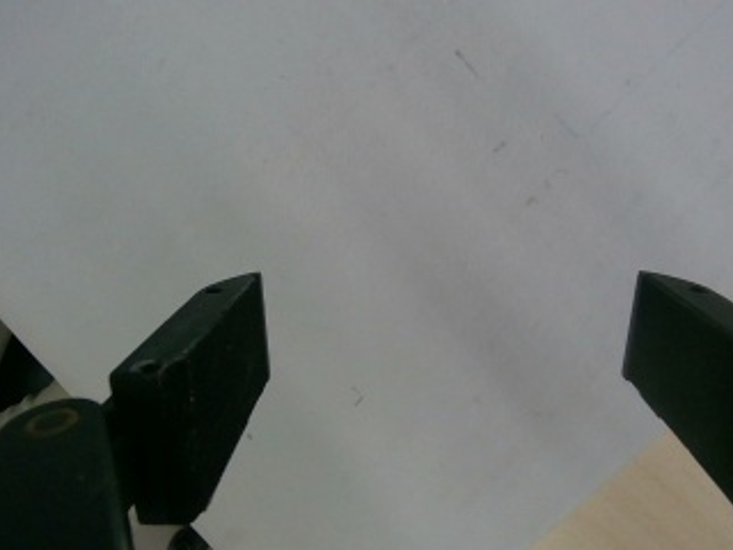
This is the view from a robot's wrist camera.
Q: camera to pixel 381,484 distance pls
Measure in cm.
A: 22.6 cm
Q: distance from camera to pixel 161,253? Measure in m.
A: 0.235 m
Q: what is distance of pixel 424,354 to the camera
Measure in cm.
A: 22.2 cm
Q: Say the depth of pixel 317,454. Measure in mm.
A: 229 mm
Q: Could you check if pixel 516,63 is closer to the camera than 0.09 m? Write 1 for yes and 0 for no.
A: 0
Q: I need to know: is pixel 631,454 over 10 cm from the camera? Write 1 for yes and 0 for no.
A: 1
